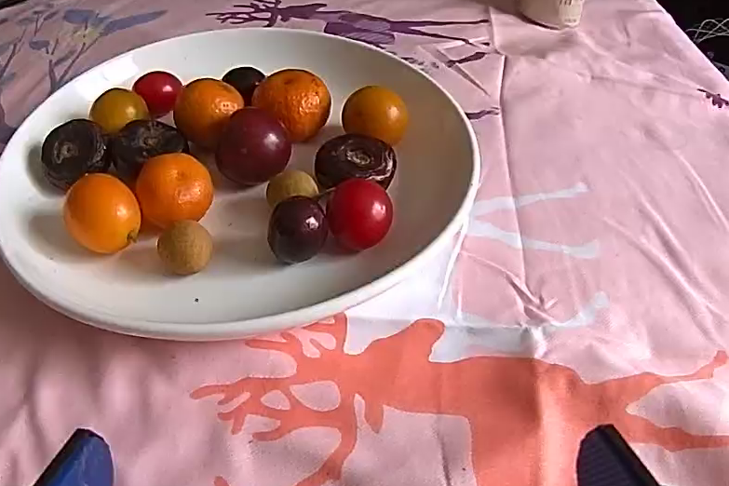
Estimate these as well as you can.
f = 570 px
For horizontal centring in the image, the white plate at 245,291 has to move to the right.
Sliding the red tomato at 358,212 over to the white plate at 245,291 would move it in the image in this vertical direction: down.
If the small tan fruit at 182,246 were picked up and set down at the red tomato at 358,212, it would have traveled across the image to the right.
